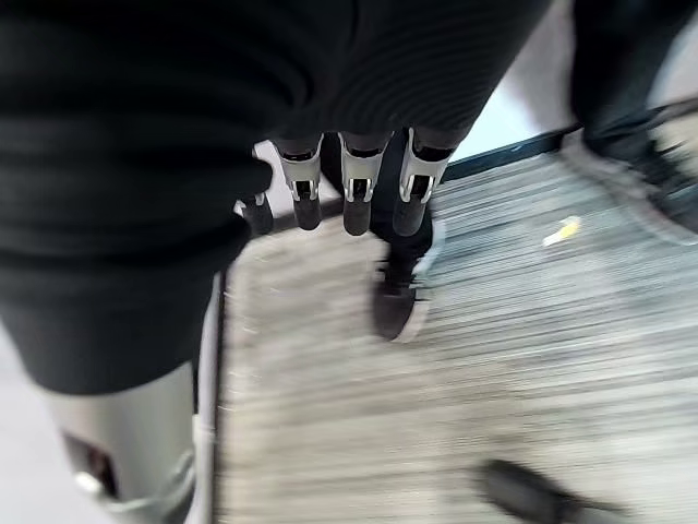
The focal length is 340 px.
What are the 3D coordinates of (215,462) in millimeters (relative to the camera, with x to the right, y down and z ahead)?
(-210, 328, 620)

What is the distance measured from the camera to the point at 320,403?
65.4 centimetres

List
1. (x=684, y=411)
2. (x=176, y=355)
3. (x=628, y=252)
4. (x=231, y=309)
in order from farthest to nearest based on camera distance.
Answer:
(x=231, y=309), (x=628, y=252), (x=684, y=411), (x=176, y=355)

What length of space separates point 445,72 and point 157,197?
0.056m

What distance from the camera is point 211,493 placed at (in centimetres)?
59.1

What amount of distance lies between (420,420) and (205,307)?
594 mm

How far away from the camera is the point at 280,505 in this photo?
61.4cm

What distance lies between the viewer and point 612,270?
57.3 cm

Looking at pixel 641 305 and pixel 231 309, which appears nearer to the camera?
pixel 641 305

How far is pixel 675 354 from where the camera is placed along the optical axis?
0.508 meters

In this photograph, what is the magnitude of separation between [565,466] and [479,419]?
0.127 metres

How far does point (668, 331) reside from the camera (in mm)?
521

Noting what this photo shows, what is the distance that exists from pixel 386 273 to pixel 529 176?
0.334 metres

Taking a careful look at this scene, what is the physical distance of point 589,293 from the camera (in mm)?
573

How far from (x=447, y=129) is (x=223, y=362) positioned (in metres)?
0.688

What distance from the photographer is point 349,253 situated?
2.436 ft

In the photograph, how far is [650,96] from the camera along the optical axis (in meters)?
0.564

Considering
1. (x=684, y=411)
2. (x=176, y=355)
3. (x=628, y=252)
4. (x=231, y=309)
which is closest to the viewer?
(x=176, y=355)

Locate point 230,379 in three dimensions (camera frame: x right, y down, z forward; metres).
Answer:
(-0.208, 0.205, 0.706)

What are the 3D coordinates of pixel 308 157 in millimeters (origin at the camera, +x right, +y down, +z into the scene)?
(-9, -46, 130)

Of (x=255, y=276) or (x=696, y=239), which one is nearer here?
(x=696, y=239)

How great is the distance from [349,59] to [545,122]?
750 mm

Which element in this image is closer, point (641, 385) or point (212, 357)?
point (641, 385)
